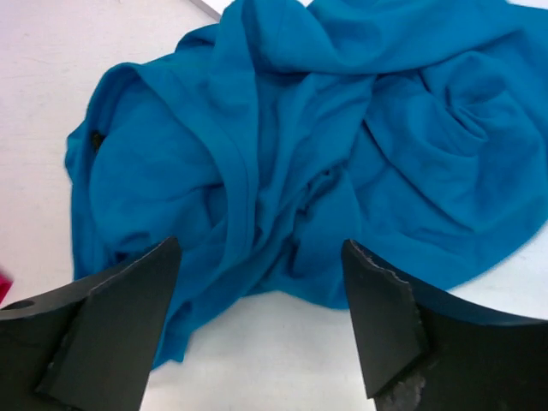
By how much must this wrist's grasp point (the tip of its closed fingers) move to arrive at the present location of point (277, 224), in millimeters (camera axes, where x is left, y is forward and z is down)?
(-8, 55, -8)

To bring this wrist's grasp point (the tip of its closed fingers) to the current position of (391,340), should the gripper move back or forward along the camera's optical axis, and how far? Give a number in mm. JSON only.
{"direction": "back", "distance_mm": 61}

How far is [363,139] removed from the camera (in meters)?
0.23

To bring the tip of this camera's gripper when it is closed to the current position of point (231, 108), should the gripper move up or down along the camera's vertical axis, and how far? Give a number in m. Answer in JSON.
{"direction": "up", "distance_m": 0.074}

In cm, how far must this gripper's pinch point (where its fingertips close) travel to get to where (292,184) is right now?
5.9

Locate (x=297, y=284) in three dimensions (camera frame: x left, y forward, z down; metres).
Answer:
(-0.014, 0.208, 0.046)

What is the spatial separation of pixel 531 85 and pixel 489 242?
10.5 centimetres

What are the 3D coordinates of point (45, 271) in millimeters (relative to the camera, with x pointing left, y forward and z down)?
(183, 266, 48)

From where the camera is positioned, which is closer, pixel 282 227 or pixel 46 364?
pixel 46 364

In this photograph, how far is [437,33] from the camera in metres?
0.21

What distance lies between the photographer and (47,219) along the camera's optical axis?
27.0 centimetres

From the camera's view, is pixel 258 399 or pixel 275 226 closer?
pixel 275 226

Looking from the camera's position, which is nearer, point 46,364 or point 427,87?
point 46,364

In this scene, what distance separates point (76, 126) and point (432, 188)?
27.8 centimetres

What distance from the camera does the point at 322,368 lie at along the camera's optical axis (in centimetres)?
23.2

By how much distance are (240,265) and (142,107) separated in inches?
4.63

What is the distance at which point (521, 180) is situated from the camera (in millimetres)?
204

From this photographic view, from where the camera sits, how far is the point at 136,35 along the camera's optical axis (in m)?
0.27

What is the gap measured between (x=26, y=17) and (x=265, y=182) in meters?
0.28

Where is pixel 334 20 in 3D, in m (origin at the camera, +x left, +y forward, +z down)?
(-0.037, 0.202, -0.116)

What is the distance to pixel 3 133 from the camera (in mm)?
282

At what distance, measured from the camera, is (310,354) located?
0.23 metres

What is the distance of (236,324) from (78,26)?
280 millimetres

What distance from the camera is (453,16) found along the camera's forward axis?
21.4 centimetres

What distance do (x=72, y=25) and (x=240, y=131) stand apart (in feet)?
0.70

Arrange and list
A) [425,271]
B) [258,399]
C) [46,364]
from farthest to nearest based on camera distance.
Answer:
[258,399] → [425,271] → [46,364]

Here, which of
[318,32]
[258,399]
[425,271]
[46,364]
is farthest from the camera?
[258,399]
